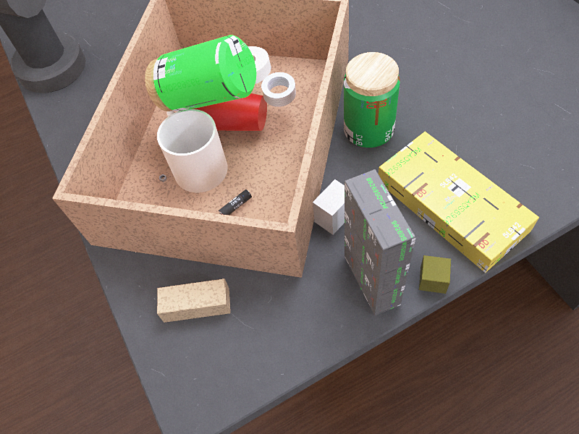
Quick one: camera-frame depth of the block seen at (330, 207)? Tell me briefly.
The depth of the block seen at (330, 207) is 28.1 in.
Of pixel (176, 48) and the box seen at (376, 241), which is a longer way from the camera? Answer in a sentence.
Between pixel (176, 48) and the box seen at (376, 241), the object deeper in the scene is pixel (176, 48).
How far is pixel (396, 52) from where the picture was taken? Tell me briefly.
The depth of pixel (396, 52) is 36.0 in.
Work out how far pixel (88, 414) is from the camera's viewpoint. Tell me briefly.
Pixel (88, 414) appears at a camera distance of 53.2 in.
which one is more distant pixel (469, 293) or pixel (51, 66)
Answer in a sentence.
Of pixel (469, 293) and pixel (51, 66), the one sitting further away is pixel (469, 293).
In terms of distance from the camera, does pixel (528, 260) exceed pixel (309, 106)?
Yes
